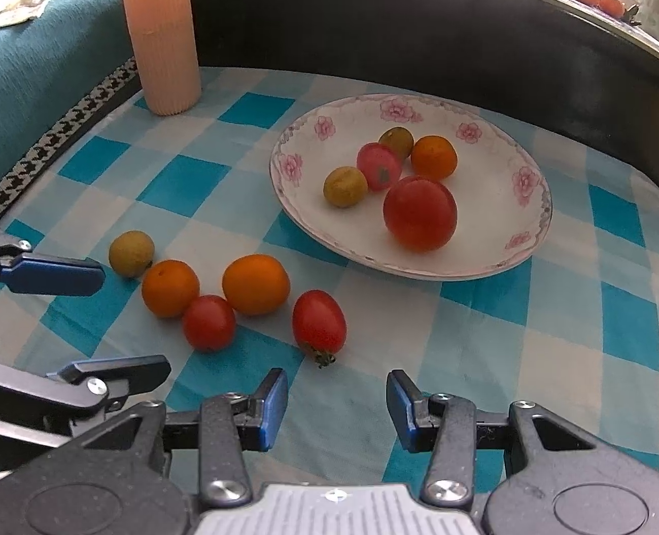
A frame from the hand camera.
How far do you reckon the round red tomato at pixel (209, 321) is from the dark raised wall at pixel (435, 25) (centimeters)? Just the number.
29.7
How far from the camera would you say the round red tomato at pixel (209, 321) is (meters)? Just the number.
0.175
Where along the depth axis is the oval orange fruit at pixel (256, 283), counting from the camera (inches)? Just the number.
7.2
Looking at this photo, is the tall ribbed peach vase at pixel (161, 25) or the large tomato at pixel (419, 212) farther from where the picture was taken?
tall ribbed peach vase
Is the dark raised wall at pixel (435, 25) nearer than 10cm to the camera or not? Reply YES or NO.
NO.
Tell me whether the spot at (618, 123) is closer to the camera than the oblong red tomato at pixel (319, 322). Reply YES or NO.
NO.
